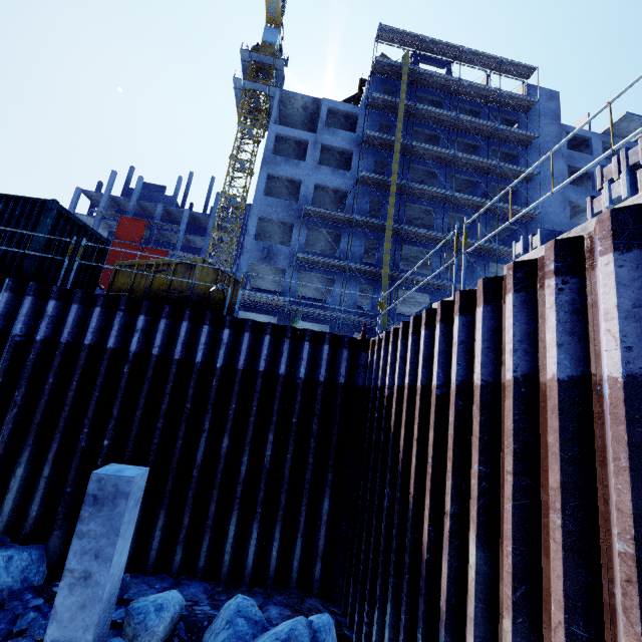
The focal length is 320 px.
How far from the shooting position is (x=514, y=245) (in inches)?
322

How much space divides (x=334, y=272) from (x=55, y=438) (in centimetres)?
2094

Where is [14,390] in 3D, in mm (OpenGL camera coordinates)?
(-6765, -1539, -7086)

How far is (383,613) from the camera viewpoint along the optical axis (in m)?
5.08

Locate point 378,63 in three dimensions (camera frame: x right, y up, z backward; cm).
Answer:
(525, 2342, -2922)

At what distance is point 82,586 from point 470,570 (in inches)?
201

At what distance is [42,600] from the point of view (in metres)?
5.55

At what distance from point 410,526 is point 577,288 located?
3787 millimetres

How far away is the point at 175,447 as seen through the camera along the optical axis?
23.5 ft

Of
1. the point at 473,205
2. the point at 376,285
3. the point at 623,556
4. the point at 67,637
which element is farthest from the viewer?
the point at 473,205

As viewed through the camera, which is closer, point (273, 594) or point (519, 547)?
point (519, 547)

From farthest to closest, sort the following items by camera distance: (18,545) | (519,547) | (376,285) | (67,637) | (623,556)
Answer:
(376,285)
(18,545)
(67,637)
(519,547)
(623,556)

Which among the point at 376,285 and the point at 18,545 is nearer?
the point at 18,545

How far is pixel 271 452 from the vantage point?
7.45m

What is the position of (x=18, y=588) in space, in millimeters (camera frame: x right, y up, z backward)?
(-5403, -4776, -5734)

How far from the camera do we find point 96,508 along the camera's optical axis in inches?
184

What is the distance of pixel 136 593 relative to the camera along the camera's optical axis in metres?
6.08

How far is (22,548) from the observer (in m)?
6.29

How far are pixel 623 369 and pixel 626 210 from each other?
1.16 metres

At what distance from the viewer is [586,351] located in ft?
8.25

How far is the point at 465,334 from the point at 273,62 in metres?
50.7

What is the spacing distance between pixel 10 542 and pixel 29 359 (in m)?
3.68
